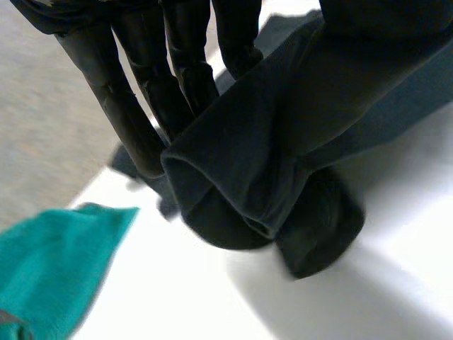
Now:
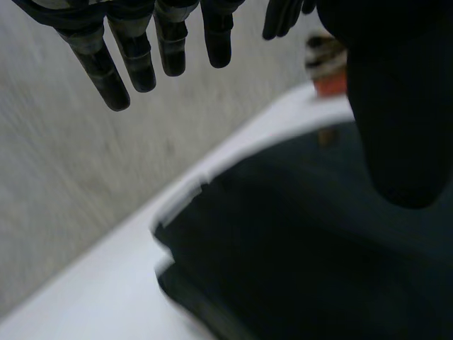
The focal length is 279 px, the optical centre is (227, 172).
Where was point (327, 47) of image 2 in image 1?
out of view
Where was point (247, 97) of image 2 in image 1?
out of view
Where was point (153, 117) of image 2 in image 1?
out of view
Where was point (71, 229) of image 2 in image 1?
[138, 98]
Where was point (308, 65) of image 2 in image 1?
out of view
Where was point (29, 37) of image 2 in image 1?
out of view
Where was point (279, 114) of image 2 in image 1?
out of view
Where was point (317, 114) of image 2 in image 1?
out of view
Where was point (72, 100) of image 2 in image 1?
out of view
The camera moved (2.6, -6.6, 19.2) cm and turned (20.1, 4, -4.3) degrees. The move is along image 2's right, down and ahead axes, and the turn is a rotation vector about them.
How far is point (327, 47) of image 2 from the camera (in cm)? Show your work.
In image 1: out of view, so can't triangulate
Estimated depth ≈ 50.4 cm
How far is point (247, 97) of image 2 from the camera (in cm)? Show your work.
In image 1: out of view, so can't triangulate
Estimated depth ≈ 78.5 cm
